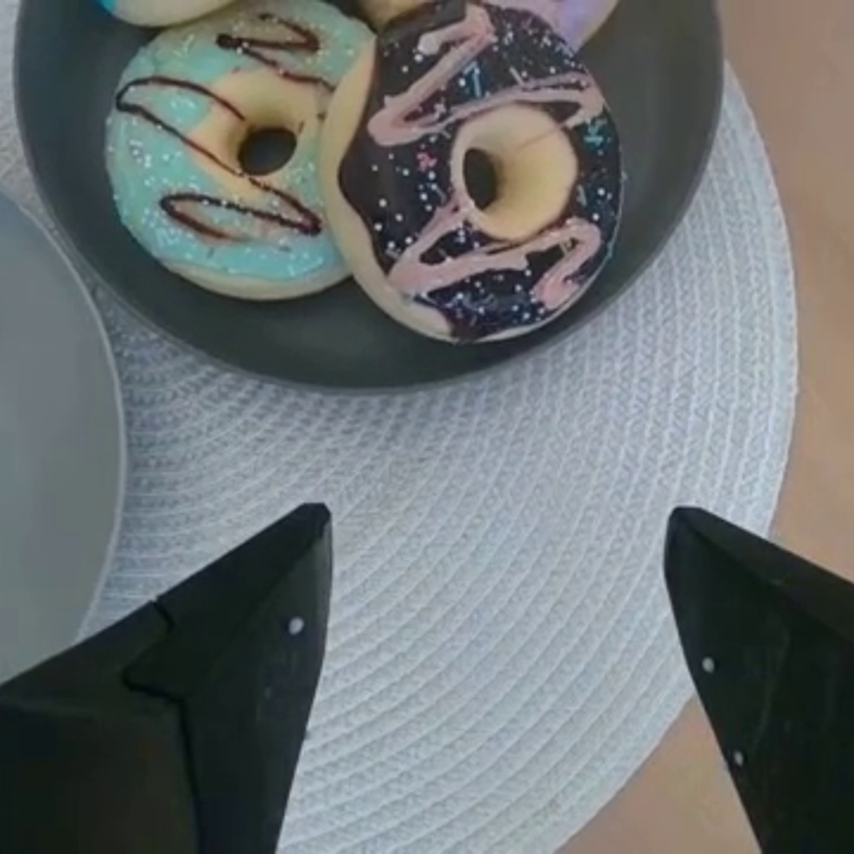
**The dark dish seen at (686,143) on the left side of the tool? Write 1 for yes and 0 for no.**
0

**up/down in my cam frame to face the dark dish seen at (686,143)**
Direction: up.

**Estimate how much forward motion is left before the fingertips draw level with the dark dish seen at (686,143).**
13.6 cm or so.

